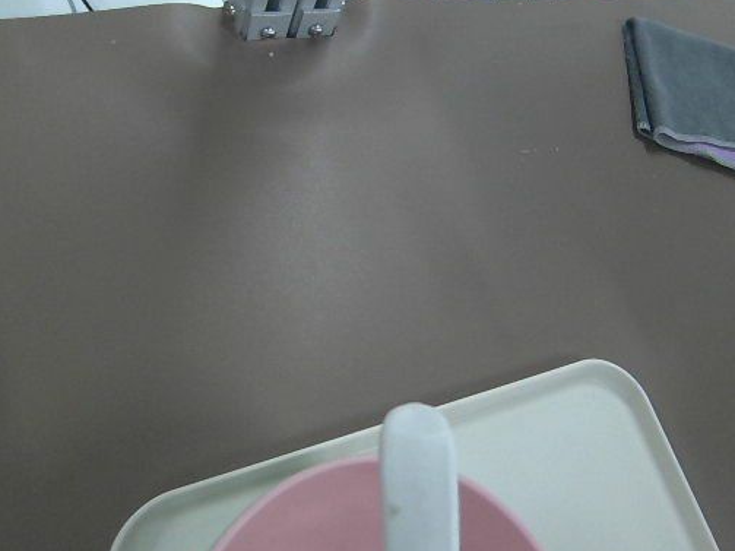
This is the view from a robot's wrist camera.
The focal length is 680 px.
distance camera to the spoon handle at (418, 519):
137 millimeters.
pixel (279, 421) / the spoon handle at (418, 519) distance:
211 millimeters.
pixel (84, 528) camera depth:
294 millimeters.
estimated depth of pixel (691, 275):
475 millimeters.
